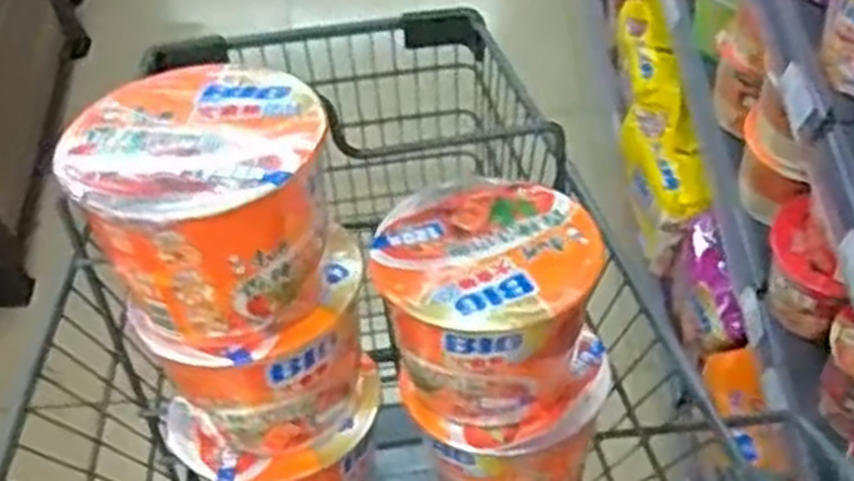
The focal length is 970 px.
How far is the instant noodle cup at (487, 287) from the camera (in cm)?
65.2
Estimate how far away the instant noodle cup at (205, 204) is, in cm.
56.3
